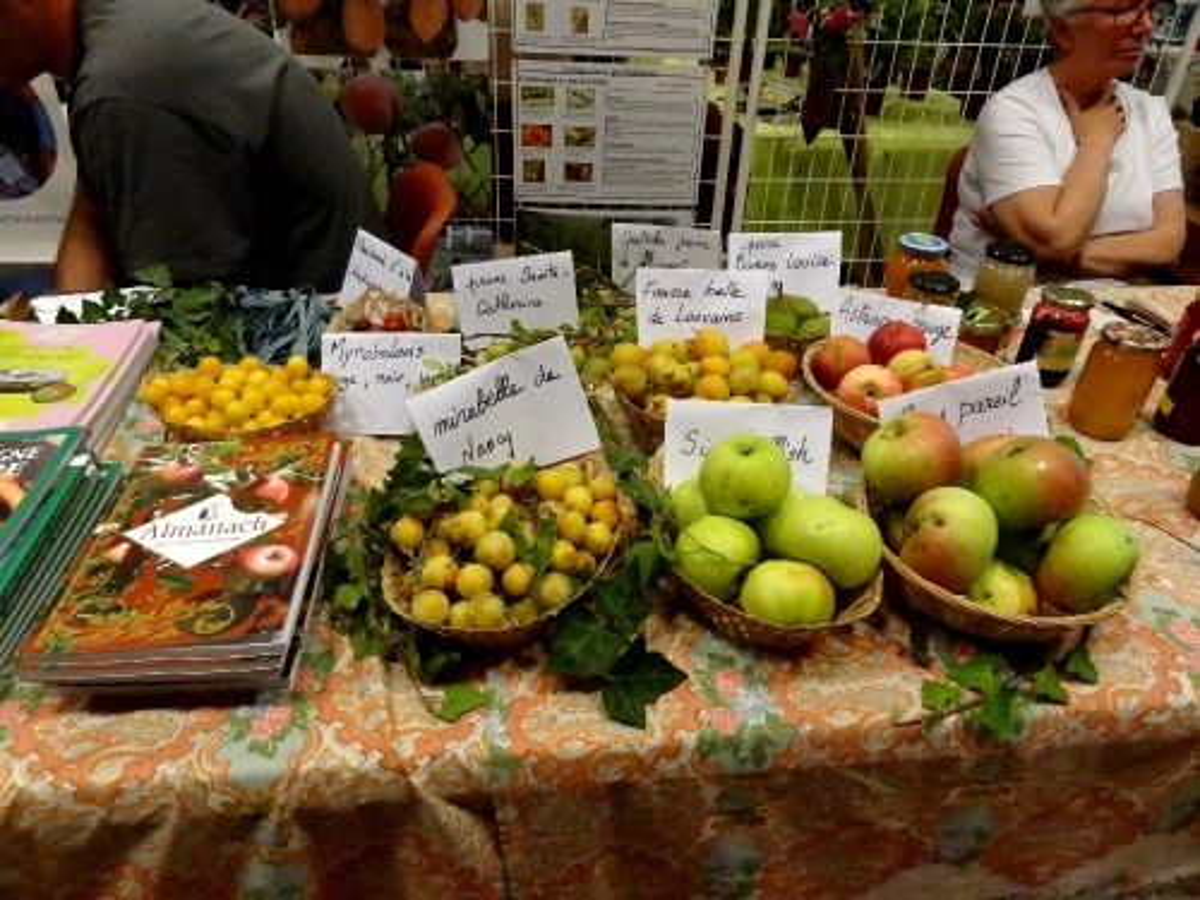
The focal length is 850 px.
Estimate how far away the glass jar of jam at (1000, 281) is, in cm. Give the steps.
Endpoints: (1018, 243), (993, 307)
True span ≈ 11.1 cm
Span in the image = √((1018 − 993)² + (307 − 243)²) = 69 px
Distance from the camera = focal length × true span / span in the image = 850 × 11.1 / 69 = 136.7 cm
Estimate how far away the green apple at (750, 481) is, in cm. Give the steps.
Endpoints: (697, 476), (791, 476)
True span ≈ 9.0 cm
Span in the image = 791 − 697 = 94 px
Distance from the camera = focal length × true span / span in the image = 850 × 9.0 / 94 = 81.4 cm
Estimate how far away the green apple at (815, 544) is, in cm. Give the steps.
Endpoints: (775, 513), (879, 566)
True span ≈ 10.8 cm
Span in the image = √((879 − 775)² + (566 − 513)²) = 117 px
Distance from the camera = focal length × true span / span in the image = 850 × 10.8 / 117 = 78.5 cm
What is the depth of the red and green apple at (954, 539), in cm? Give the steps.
Endpoints: (976, 494), (921, 576)
True span ≈ 9.2 cm
Span in the image = √((976 − 921)² + (576 − 494)²) = 99 px
Distance from the camera = focal length × true span / span in the image = 850 × 9.2 / 99 = 79.0 cm
